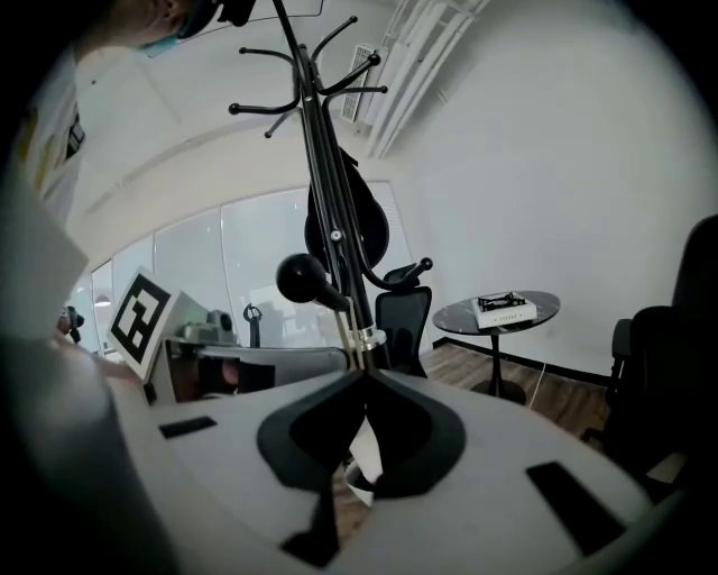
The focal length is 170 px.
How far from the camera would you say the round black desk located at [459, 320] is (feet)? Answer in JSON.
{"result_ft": 2.9}

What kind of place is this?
An office room

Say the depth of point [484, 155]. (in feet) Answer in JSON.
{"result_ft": 3.4}

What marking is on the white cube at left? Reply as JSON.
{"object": "white cube", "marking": "black and white square fiducial marker"}

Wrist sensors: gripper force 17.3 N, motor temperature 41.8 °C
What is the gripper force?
17.3 N

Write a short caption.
A gripper's view of a black coat stand in an office with chairs and a small round table.

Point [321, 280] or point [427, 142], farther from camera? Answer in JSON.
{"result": "point [427, 142]"}

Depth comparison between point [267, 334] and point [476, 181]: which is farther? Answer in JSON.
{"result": "point [267, 334]"}

